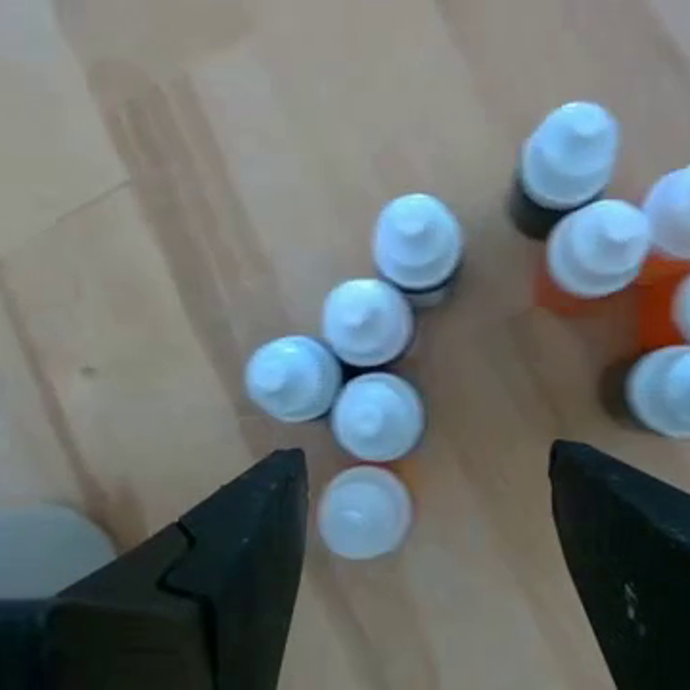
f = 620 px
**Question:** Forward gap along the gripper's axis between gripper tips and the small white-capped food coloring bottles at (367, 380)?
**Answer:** 1.1 centimeters

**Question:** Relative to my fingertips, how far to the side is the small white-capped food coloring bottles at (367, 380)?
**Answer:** left by 1.0 centimeters

